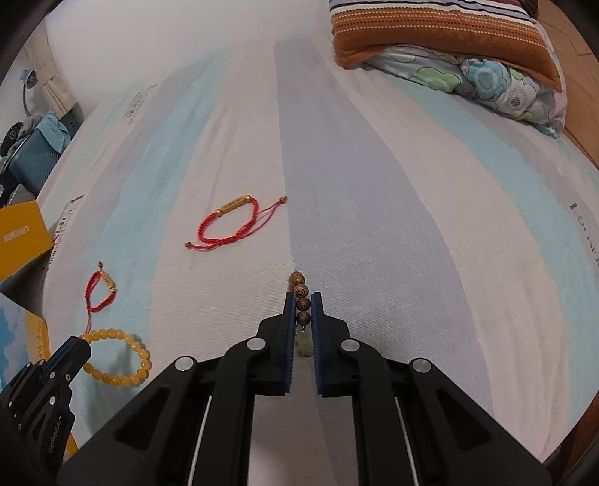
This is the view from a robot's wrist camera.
* **the spot at pixel x=366, y=285 distance from viewpoint:** 7.3 inches.
* **direct distance the spot at pixel x=366, y=285–the spot at pixel x=273, y=251:** 3.5 inches.
* **depth of the spot at pixel x=227, y=257:** 8.2 inches.
* **camera range to the spot at pixel x=235, y=227:** 8.9 inches.
